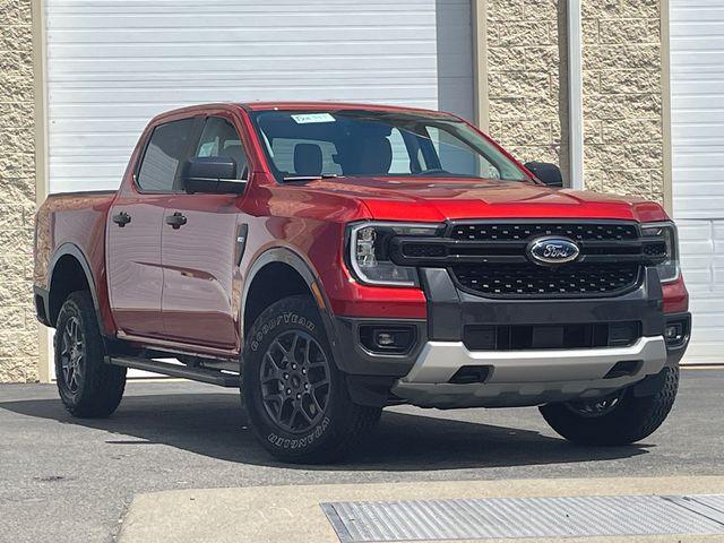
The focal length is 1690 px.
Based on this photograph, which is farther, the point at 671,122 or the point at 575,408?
the point at 671,122

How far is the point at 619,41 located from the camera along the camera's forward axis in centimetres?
1541

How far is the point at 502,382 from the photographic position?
7.72 m

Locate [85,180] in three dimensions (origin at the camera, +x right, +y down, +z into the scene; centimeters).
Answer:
(-248, -82, 1513)

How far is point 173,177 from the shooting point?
9.82 metres

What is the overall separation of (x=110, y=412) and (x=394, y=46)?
5889 mm

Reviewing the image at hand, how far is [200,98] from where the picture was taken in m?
15.2

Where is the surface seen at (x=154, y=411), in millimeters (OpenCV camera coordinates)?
(-1401, 943, 11406)

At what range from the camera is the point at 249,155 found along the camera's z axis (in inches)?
351

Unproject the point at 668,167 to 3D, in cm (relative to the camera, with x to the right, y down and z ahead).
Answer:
(277, -94, 1530)

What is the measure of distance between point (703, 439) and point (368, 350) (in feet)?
8.14

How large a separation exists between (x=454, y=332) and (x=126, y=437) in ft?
8.79

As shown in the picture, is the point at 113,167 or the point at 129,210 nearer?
the point at 129,210

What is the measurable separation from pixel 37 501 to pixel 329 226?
1.82 m

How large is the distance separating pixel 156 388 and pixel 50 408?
7.59 feet

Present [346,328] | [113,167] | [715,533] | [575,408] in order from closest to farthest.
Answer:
[715,533]
[346,328]
[575,408]
[113,167]

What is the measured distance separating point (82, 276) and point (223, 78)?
470 centimetres

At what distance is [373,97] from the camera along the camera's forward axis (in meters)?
15.3

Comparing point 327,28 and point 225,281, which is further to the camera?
point 327,28

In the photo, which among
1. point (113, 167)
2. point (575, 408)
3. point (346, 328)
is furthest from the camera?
point (113, 167)

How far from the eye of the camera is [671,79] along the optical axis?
50.7 ft

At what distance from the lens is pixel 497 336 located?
765cm

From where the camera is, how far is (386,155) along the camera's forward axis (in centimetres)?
902
